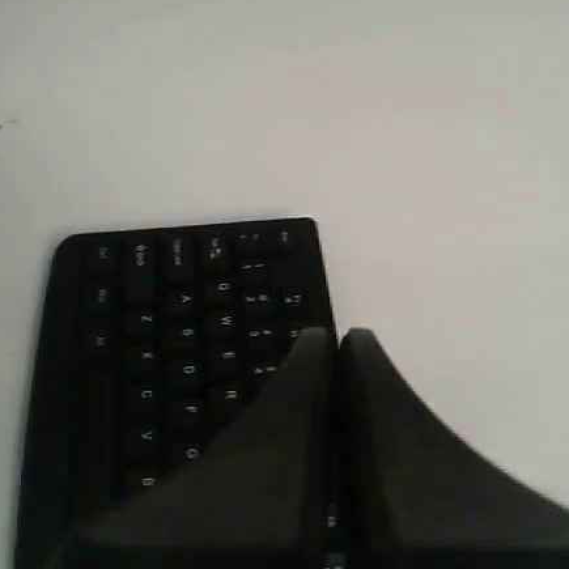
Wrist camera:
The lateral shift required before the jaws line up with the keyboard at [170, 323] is eight centimetres to the left.
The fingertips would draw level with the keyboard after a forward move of eighteen centimetres.
